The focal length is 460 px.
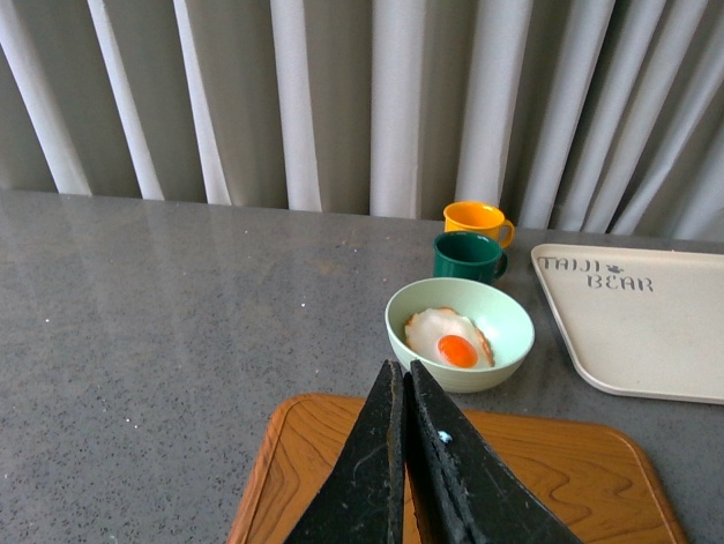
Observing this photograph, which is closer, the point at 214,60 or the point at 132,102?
the point at 214,60

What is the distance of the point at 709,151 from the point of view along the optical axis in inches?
24.14

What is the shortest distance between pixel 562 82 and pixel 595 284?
0.254 m

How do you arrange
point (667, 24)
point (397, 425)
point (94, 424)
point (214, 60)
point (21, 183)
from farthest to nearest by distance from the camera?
1. point (21, 183)
2. point (214, 60)
3. point (667, 24)
4. point (94, 424)
5. point (397, 425)

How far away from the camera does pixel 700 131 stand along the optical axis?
1.941 feet

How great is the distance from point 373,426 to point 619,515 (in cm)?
30.6

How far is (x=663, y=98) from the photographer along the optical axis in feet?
1.841

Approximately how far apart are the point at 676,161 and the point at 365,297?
45.2cm

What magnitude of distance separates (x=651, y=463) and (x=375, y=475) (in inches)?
14.72

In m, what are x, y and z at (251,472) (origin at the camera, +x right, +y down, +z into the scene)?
(-0.077, 0.140, 0.318)

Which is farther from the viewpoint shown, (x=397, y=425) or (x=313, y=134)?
(x=313, y=134)

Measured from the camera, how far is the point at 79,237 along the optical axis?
0.638 metres

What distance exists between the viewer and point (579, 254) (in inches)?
24.28

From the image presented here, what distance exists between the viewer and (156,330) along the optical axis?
467 millimetres

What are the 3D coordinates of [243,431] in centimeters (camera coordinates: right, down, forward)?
(-9.4, 12.5, 35.9)

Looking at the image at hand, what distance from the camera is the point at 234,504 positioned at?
12.07 inches

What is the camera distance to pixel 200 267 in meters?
0.576

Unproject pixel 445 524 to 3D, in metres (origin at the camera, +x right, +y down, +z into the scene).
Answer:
(0.012, 0.037, 0.067)

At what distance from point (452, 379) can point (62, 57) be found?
69.6cm

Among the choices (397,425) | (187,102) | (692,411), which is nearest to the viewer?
(397,425)

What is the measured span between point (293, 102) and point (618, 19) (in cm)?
40.0

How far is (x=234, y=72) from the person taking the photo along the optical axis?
62.0 cm
